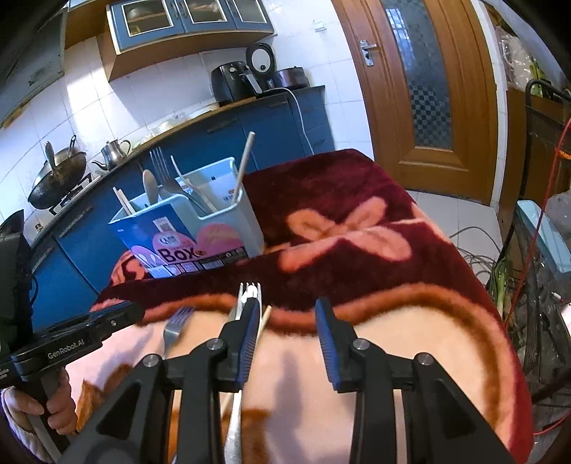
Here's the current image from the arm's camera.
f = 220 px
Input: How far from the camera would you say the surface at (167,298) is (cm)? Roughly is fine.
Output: 24 cm.
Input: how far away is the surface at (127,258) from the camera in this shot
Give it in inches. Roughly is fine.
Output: 15 in.
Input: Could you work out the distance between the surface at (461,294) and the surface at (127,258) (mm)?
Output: 547 mm.
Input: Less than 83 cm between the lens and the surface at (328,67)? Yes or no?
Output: No.
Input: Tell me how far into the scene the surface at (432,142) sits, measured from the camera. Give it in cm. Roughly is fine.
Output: 100 cm.
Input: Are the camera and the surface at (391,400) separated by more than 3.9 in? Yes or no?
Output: No.
